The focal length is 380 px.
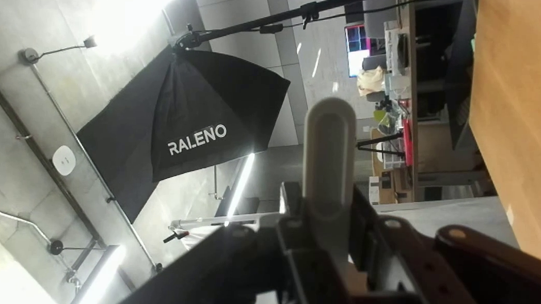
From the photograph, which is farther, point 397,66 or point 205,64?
point 397,66

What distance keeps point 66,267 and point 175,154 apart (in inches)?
92.71

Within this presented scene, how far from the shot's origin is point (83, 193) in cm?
297.2

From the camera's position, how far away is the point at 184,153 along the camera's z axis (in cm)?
101.9

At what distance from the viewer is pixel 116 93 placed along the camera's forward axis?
3.49 metres

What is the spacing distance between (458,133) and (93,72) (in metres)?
2.86

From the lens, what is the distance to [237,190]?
174.32 inches

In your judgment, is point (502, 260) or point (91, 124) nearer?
point (502, 260)

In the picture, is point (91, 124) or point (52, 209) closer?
point (52, 209)

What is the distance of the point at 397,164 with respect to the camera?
9.500 feet

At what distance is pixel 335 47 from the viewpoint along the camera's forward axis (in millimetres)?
5530

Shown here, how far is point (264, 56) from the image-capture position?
578.8 cm

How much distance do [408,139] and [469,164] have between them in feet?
2.75

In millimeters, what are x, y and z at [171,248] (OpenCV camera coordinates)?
(-1094, 1068, 4106)

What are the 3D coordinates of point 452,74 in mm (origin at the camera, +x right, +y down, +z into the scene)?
(1218, -517, 2628)

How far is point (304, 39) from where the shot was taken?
5551mm

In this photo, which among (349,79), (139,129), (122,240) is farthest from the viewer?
(349,79)

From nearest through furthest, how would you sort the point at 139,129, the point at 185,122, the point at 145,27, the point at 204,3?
the point at 185,122
the point at 139,129
the point at 145,27
the point at 204,3

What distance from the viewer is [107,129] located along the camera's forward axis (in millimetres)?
3265

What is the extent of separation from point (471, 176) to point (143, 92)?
3065 mm

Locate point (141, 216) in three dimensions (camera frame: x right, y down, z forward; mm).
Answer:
(-1271, 632, 3657)

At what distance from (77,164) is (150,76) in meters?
1.39

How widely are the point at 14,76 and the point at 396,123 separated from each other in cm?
274.8
